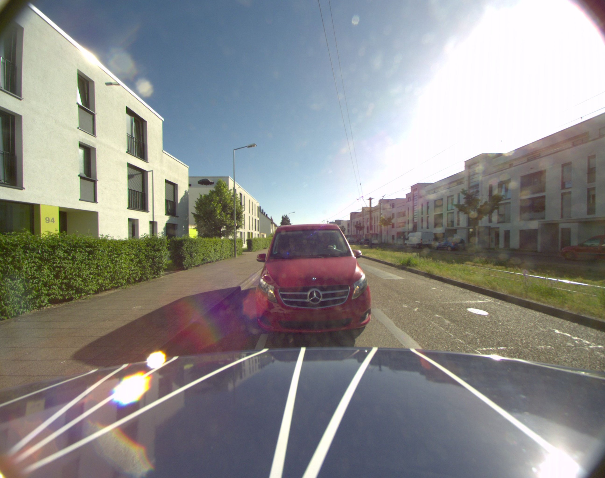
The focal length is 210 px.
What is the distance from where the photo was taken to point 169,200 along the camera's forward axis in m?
14.7

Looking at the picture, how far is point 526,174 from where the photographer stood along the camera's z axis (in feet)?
78.2

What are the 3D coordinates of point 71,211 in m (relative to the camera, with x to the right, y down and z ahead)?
(-8.93, -1.15, 8.18)

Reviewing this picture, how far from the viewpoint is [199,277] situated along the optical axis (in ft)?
28.1

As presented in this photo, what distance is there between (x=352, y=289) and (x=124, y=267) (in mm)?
6803

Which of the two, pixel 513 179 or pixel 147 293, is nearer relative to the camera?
pixel 147 293

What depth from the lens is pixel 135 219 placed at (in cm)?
1126

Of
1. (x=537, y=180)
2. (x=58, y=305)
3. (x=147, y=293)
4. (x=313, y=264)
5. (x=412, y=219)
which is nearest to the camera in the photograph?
(x=313, y=264)

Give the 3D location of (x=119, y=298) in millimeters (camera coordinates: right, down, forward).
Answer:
(-4879, 1506, 5633)

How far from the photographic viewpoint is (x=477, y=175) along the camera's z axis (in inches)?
1262

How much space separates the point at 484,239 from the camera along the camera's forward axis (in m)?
26.5

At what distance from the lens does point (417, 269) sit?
9.38 m

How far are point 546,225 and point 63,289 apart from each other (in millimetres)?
31672

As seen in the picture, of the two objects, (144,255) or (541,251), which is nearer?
(144,255)

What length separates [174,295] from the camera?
6.00 metres

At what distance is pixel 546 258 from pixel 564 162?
37.9ft

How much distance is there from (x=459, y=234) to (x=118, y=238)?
41.3m

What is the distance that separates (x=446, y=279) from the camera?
7.12 metres

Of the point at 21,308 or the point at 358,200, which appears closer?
the point at 21,308

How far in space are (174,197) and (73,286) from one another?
11.7m

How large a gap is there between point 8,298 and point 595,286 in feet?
48.6

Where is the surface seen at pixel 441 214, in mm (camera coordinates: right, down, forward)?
(25779, -5073, 39856)

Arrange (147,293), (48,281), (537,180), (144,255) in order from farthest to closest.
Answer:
(537,180)
(144,255)
(147,293)
(48,281)
